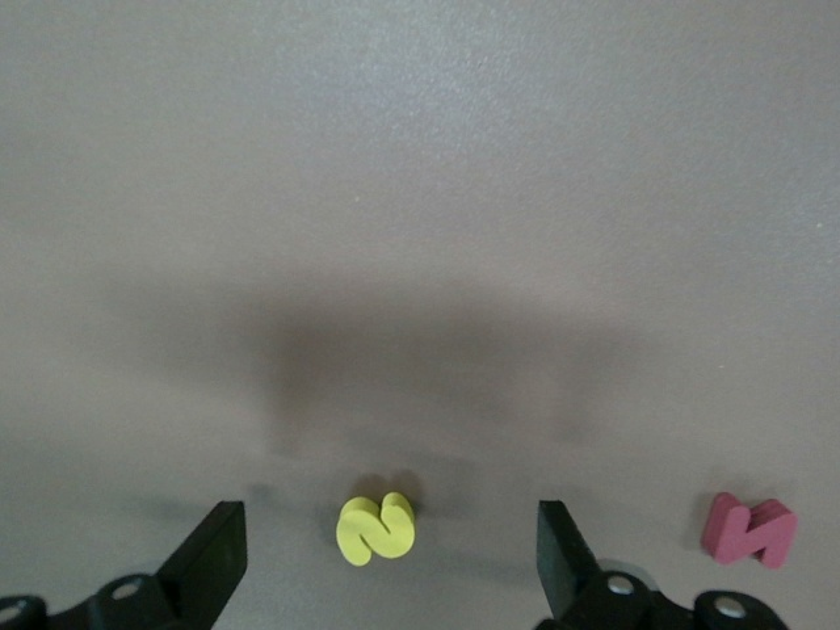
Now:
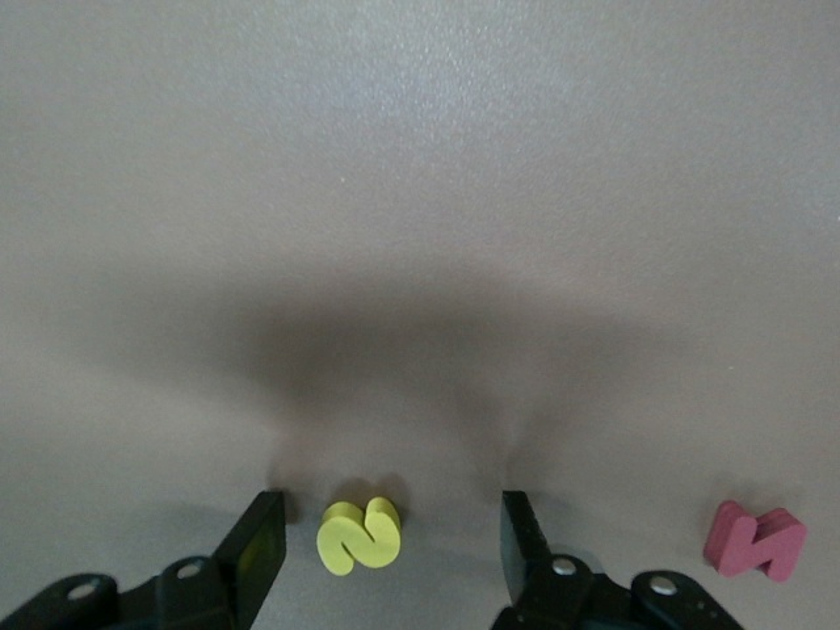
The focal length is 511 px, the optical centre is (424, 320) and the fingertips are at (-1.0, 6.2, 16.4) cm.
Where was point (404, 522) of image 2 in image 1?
[418, 515]
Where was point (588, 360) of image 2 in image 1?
[588, 361]
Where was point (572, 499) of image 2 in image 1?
[576, 493]
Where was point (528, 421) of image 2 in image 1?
[534, 420]
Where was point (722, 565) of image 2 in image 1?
[718, 553]
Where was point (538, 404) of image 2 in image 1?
[543, 404]
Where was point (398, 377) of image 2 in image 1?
[409, 379]
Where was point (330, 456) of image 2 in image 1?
[345, 453]
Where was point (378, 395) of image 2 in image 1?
[390, 396]
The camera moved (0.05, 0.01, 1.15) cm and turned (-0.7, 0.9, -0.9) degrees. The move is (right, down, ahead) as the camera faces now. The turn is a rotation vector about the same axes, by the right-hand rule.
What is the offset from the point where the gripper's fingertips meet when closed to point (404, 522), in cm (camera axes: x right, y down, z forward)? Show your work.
In image 1: (418, 515)
Lens distortion: small
Without the rotation = (418, 515) rotated by (0.7, -0.9, 0.9) degrees = (407, 508)
Parallax in y = 508 − 522 = -14 px
Pixels from centre = 508 − 320 = 188 px
Depth = (focal length × move down − pixels from centre × move ahead) / parallax = (511 × 0.01 − 188 × 1.15) / (-14) = (5.11 − 216.2) / (-14) = -211.09 / (-14) = 15.1 cm
Right of the camera = (x − centre x) × depth / focal length = (404 − 424) × 15.1 / 511 = -0.6 cm
Down from the camera = (y − centre y) × depth / focal length = (522 − 320) × 15.1 / 511 = 6.0 cm
Offset = (right, down, depth) − fingertips = (-0.6, 6.0, 15.1) − (-1.0, 6.2, 16.4) = (0.4, -0.2, -1.3) cm
Between the fingers? yes
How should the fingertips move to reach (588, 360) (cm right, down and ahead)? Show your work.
In image 1: (588, 361)
Lens distortion: small
Without the rotation = (588, 361) rotated by (0.7, -0.9, 0.9) degrees = (578, 357)
Parallax in x = 578 − 588 = -10 px
Pixels from centre = 578 − 424 = 154 px
Depth = (focal length × move right − pixels from centre × move ahead) / parallax = (511 × 0.05 − 154 × 1.15) / (-10) = (25.55 − 177.1) / (-10) = -151.55 / (-10) = 15.2 cm
Right of the camera = (x − centre x) × depth / focal length = (588 − 424) × 15.2 / 511 = 4.9 cm
Down from the camera = (y − centre y) × depth / focal length = (360 − 320) × 15.2 / 511 = 1.2 cm
Offset = (right, down, depth) − fingertips = (4.9, 1.2, 15.2) − (-1.0, 6.2, 16.4) = (5.9, -5.0, -1.2) cm
Between the fingers? no
